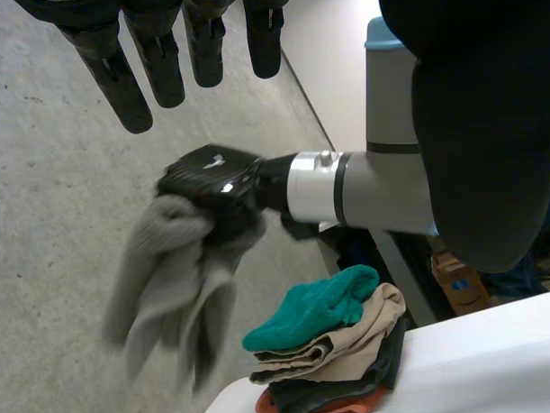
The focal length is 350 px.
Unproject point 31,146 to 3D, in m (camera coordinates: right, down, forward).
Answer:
(-0.513, -0.126, 0.740)

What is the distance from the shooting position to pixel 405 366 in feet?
1.90

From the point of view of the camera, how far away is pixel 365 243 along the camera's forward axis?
1872 millimetres

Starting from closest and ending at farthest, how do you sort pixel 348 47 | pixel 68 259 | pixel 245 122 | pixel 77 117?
pixel 68 259, pixel 77 117, pixel 245 122, pixel 348 47

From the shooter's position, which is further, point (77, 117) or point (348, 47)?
point (348, 47)

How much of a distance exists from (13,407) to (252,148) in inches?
49.58

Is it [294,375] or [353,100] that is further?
[353,100]

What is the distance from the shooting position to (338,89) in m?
2.37

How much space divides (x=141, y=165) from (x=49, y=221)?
32.9 cm

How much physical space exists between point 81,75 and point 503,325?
109.7 cm

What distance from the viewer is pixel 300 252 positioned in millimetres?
1573

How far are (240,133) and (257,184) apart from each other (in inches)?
51.45

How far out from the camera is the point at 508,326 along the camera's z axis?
543 millimetres

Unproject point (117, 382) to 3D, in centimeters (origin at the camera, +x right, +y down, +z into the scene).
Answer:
(-30.6, 34.3, 67.9)

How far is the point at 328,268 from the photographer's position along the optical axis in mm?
1759

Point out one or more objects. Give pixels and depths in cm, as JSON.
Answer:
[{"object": "table", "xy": [491, 370], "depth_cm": 47.6}, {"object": "brown cardboard box", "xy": [455, 274], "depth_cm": 169.1}, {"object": "plain white panel", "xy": [333, 44], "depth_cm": 232.9}]

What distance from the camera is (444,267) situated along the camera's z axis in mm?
1799

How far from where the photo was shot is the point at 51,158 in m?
0.77
